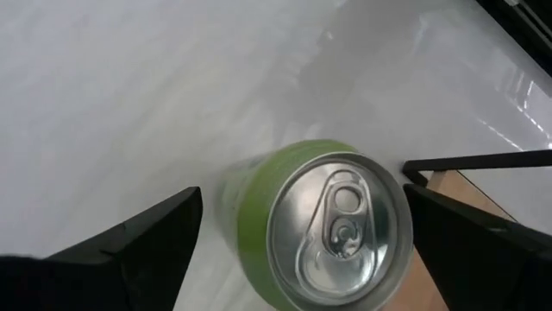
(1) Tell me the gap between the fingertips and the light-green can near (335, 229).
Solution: Something like 26mm.
